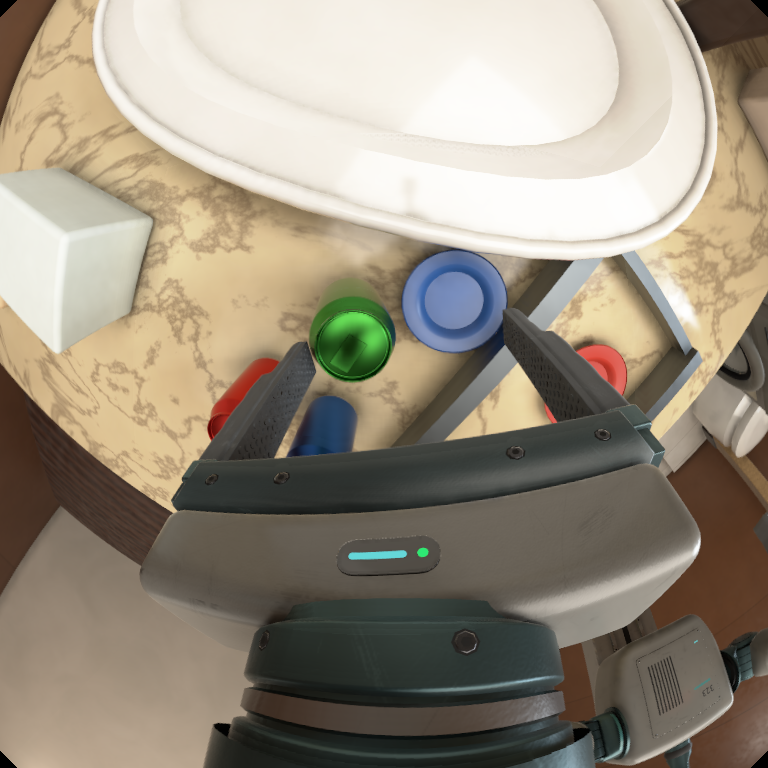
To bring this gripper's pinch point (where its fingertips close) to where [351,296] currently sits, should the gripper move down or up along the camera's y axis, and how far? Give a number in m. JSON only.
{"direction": "up", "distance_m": 0.029}

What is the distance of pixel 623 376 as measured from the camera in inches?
12.01

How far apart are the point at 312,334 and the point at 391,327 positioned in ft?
0.17

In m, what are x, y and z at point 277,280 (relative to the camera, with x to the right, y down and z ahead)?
(-0.105, -0.102, 0.292)

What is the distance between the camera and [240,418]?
0.13m

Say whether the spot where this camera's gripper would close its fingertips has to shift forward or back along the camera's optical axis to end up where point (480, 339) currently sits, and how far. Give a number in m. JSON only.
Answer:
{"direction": "forward", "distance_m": 0.091}

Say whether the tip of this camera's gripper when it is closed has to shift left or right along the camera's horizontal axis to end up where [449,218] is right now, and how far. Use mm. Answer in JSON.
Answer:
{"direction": "right", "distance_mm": 33}

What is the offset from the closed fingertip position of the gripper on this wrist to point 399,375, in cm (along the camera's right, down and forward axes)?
(0.2, 1.9, 13.1)

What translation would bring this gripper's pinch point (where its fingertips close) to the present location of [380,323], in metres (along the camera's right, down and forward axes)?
(-0.016, -0.010, -0.006)

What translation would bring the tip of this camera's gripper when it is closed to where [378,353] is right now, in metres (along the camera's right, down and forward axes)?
(-0.018, 0.008, 0.003)

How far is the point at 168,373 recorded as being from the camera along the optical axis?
35.2cm

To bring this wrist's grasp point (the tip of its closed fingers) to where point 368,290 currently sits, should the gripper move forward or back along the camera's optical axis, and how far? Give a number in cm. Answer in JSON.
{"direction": "forward", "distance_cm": 3.0}

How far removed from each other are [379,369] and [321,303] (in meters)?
0.07

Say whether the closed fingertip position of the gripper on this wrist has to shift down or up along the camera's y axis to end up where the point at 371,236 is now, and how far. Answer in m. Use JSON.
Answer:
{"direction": "up", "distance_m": 0.105}

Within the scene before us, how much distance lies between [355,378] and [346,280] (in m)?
0.10

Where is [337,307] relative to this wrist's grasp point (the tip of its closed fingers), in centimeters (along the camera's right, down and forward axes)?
(-4.3, -2.0, -1.0)

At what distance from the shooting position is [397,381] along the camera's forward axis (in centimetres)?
34.0

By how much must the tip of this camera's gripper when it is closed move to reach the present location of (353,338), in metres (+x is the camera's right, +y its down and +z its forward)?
(-0.034, -0.001, -0.005)

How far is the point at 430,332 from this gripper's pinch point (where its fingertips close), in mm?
99

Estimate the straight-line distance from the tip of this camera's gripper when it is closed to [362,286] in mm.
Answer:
68
